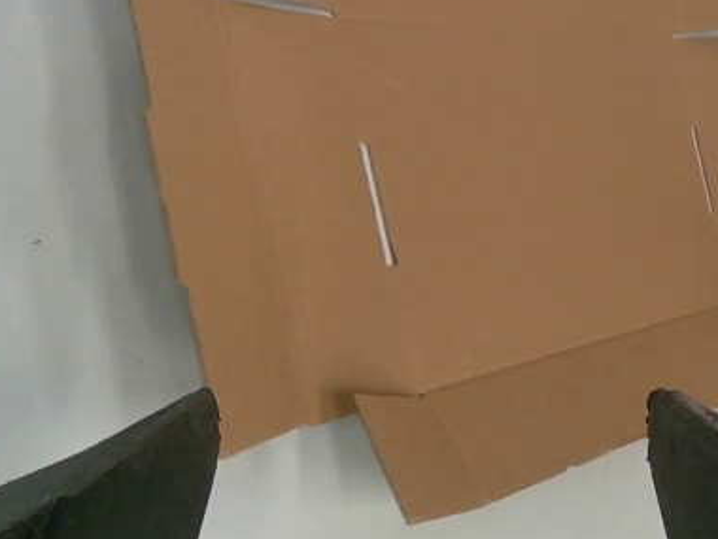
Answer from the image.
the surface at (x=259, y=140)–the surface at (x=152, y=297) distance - 78 millimeters
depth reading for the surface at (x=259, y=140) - 313 millimeters
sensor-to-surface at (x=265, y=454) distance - 297 millimeters
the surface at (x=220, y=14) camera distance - 316 millimeters
